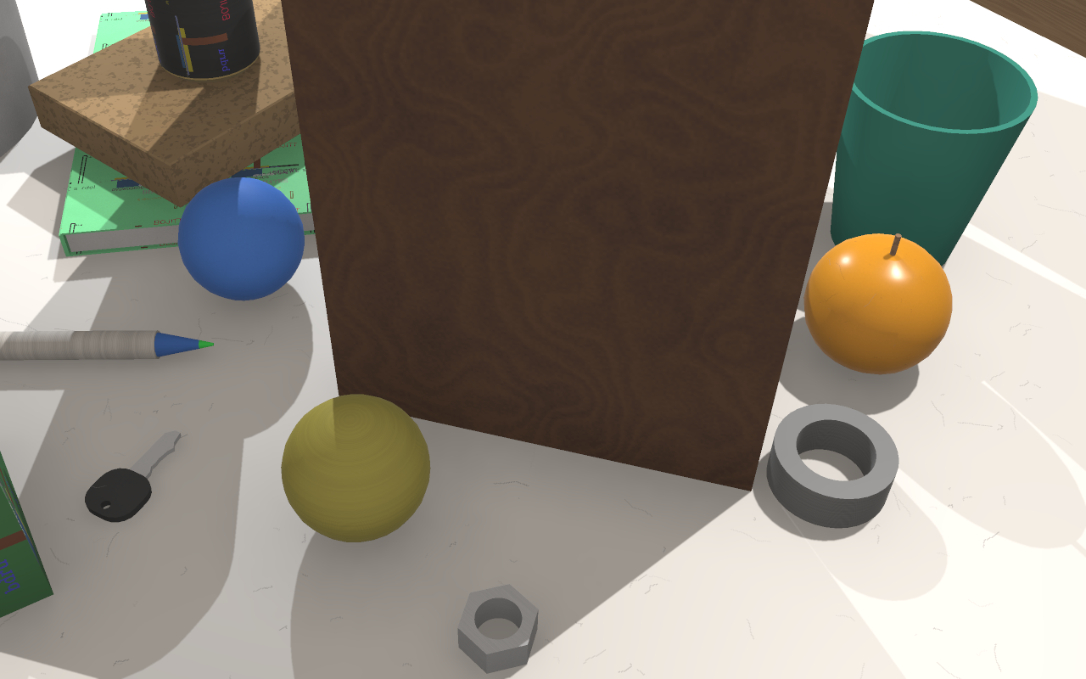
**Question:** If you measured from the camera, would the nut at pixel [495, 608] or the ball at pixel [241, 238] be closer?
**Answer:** The nut.

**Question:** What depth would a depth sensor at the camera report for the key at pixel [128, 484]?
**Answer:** Around 457 mm.

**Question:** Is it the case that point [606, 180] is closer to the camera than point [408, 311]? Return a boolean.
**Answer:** True

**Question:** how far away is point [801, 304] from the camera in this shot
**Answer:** Around 548 mm.

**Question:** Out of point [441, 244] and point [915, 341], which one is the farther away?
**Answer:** Point [915, 341].

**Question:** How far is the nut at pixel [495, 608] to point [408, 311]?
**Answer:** Around 118 mm.

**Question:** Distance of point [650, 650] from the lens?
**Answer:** Around 414 mm.

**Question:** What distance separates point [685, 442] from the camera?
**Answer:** Around 457 mm.

